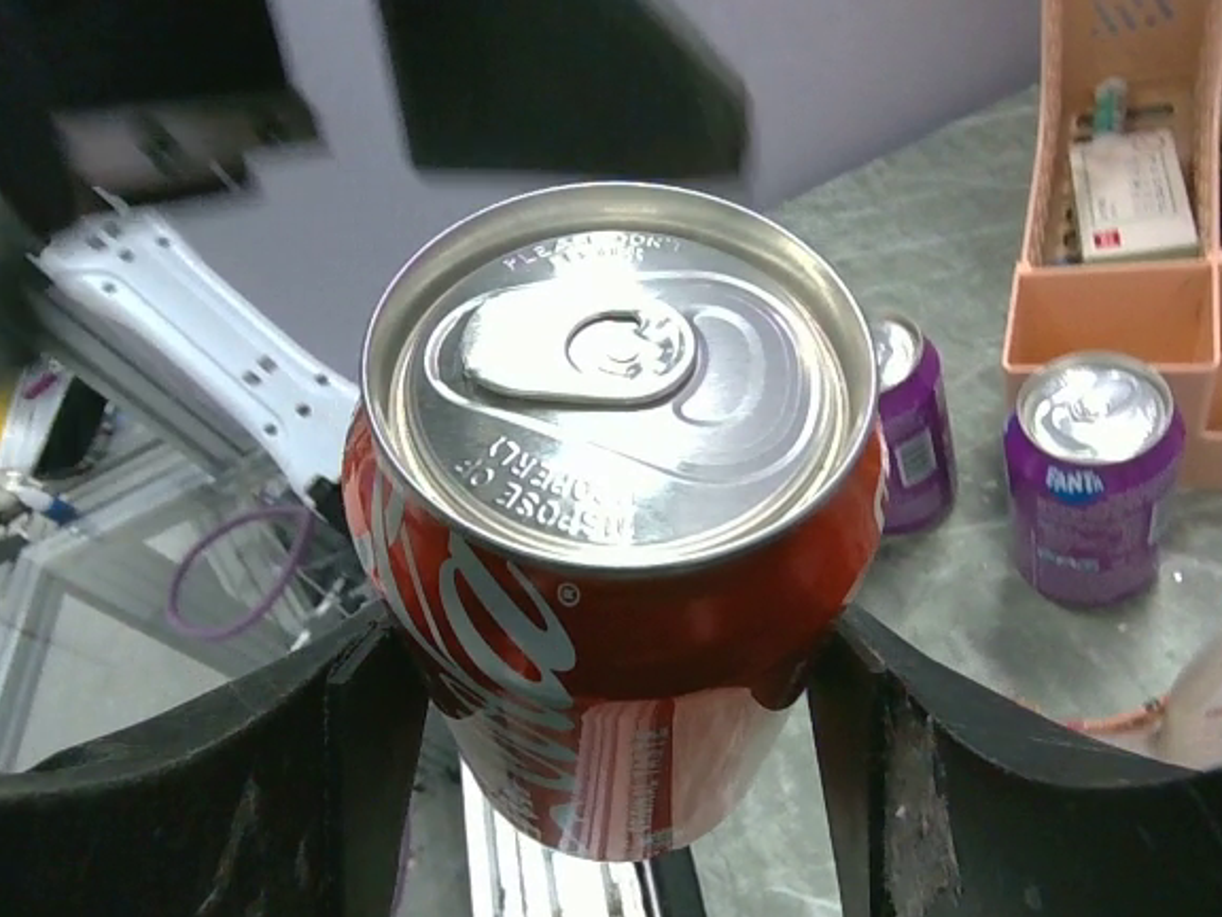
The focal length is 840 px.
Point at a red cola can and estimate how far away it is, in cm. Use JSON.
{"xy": [616, 472], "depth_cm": 8.0}
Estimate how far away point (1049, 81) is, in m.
0.48
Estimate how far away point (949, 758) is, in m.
0.07
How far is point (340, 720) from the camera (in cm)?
9.8
